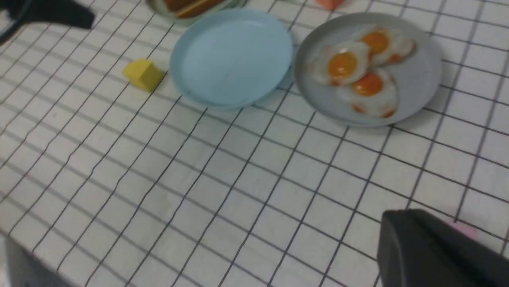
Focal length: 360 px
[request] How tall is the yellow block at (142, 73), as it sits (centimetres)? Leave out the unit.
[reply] 3
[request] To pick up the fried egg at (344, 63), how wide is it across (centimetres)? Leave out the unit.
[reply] 8
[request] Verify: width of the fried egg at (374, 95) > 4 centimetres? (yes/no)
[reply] Yes
